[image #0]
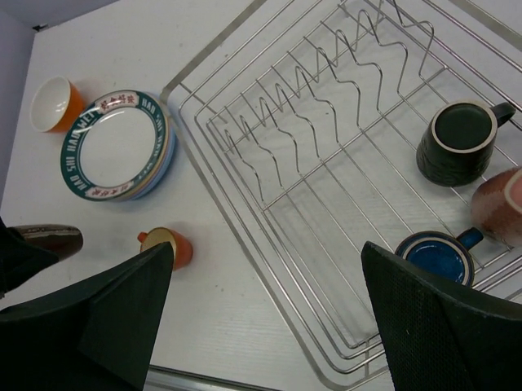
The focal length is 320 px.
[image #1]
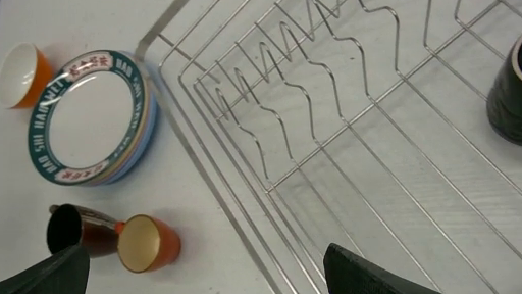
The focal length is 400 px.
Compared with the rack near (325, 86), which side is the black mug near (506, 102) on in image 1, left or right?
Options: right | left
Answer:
right
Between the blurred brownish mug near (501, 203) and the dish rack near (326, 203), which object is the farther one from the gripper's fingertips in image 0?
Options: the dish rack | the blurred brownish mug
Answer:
the dish rack
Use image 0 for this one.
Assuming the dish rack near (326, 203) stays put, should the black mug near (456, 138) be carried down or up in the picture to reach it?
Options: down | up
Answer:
down
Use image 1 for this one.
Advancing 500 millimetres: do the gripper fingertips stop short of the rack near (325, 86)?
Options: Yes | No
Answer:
No
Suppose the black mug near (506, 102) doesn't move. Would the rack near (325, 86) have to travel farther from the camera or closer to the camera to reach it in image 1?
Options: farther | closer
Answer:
closer
